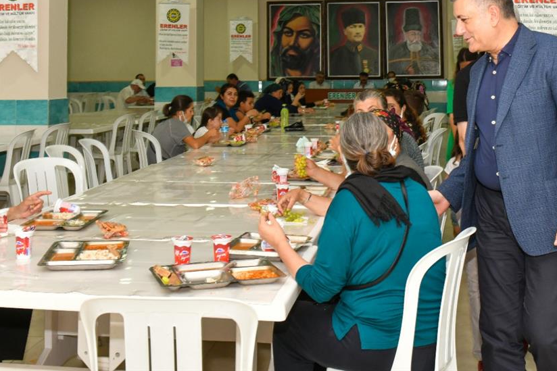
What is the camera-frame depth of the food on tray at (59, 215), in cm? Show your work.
Edge pixels: (41, 214), (77, 216)
True size across the view ≈ 13.4 cm
Size in the image = √((77 - 41)² + (216 - 214)²) = 36 px
Focal length ≈ 720 px
Distance from the camera = focal length × true size / size in the image = 720 × 13.4 / 36 = 268.0 cm
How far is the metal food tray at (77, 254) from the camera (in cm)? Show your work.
Edge pixels: (42, 256), (126, 255)
True size across the view ≈ 24.4 cm
Size in the image = √((126 - 42)² + (256 - 255)²) = 84 px
Distance from the camera = focal length × true size / size in the image = 720 × 24.4 / 84 = 209.1 cm
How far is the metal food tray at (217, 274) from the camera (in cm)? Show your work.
Edge pixels: (155, 279), (281, 270)
True size across the view ≈ 34.1 cm
Size in the image = √((281 - 155)² + (279 - 270)²) = 126 px
Distance from the camera = focal length × true size / size in the image = 720 × 34.1 / 126 = 194.9 cm
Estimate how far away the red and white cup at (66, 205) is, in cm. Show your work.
Edge pixels: (54, 205), (80, 207)
True size across the view ≈ 10.1 cm
Size in the image = √((80 - 54)² + (207 - 205)²) = 26 px
Distance from the camera = focal length × true size / size in the image = 720 × 10.1 / 26 = 279.7 cm
